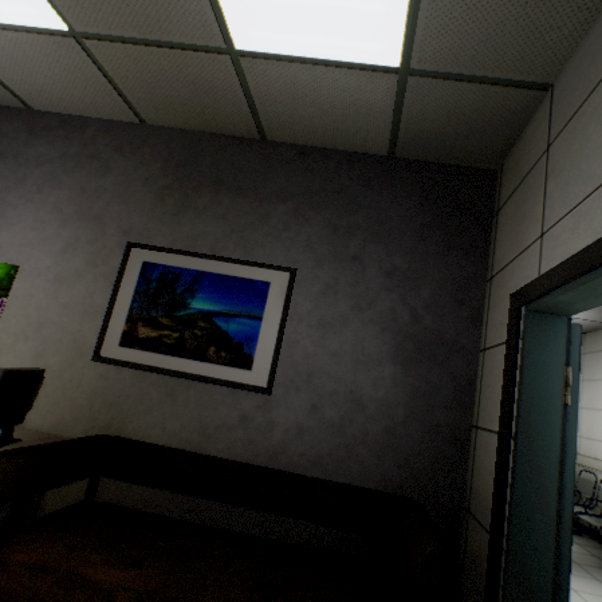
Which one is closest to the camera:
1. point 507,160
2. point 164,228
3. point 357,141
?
point 507,160

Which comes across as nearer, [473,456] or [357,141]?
[473,456]

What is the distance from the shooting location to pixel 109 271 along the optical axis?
3.29m

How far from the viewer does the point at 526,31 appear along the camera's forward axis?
191 cm

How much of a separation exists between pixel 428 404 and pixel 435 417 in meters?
0.09

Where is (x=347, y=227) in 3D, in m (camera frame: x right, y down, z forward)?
(0.36, -0.55, 3.13)

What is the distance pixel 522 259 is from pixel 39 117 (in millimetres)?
3870

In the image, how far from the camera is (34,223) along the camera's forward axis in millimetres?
3455

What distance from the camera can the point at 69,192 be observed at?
348cm

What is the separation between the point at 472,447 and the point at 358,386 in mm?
802

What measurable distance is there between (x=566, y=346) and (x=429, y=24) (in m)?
1.72

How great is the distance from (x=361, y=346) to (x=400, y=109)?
5.19 ft

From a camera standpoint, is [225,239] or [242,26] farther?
[225,239]

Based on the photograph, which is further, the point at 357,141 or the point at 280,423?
the point at 357,141

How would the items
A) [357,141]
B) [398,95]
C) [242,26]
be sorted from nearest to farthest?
[242,26]
[398,95]
[357,141]

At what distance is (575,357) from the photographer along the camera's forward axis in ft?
6.80

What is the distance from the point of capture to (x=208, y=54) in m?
2.55

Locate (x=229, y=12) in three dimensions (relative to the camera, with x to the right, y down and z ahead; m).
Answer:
(-0.36, -1.50, 2.21)

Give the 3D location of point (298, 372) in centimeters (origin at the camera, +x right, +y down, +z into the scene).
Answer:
(-1, 48, 296)

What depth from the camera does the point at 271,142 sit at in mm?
3353

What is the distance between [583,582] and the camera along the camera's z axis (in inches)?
177

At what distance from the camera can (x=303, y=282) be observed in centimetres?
309

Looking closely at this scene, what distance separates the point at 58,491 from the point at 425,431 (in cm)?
246
